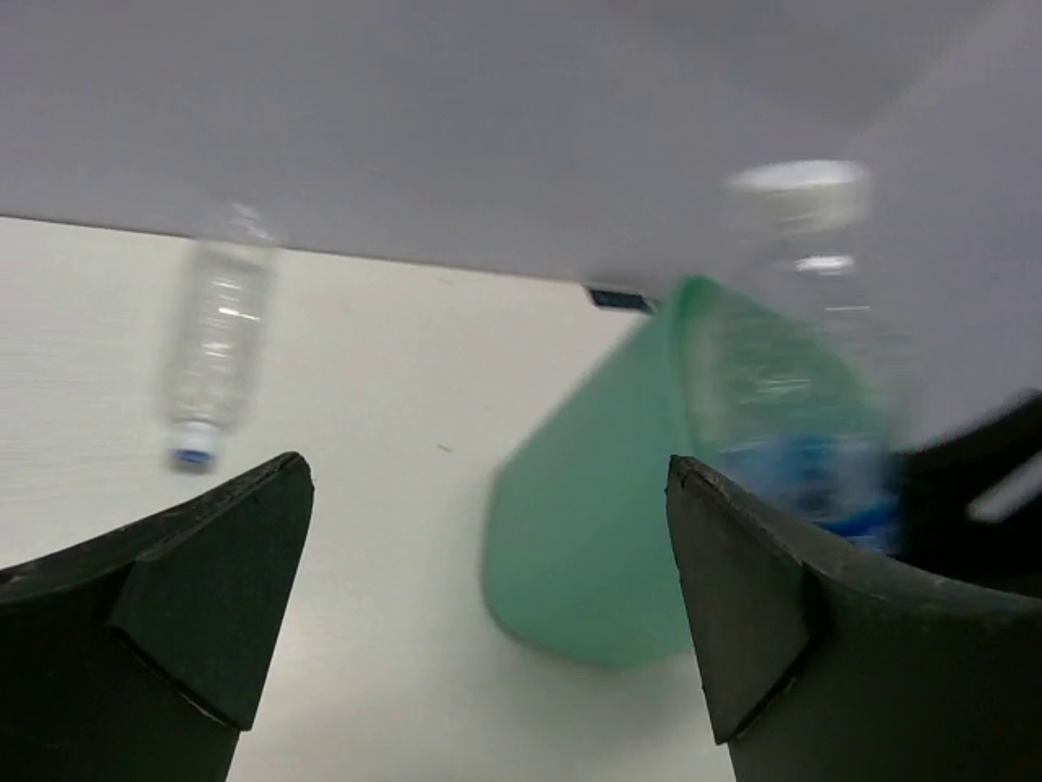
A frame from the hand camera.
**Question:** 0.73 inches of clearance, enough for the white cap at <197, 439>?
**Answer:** No.

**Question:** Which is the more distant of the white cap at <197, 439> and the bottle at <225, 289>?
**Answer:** The bottle.

